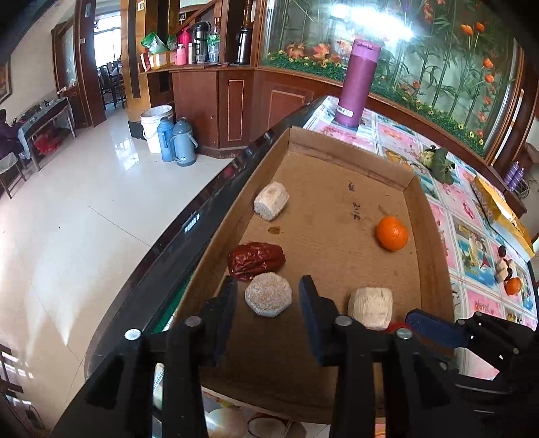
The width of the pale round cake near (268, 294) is 3.0 cm.
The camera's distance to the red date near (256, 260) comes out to 14.7 cm.
